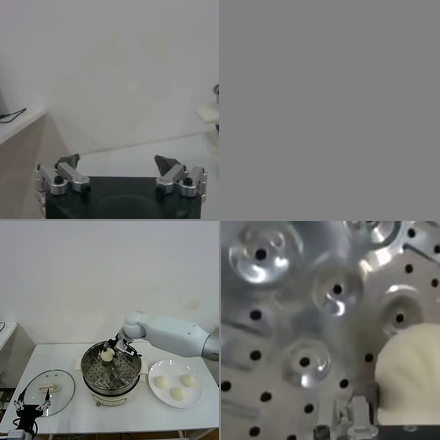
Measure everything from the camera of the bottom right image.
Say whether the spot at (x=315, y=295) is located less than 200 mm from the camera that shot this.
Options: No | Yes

No

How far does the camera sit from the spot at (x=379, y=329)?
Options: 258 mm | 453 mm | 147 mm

258 mm

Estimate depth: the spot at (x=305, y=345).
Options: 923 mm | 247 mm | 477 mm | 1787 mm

247 mm

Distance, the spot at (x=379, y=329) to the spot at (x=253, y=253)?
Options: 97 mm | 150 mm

97 mm

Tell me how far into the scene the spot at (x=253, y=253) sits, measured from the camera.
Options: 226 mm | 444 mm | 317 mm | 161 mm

226 mm

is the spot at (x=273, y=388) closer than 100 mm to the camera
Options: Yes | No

No

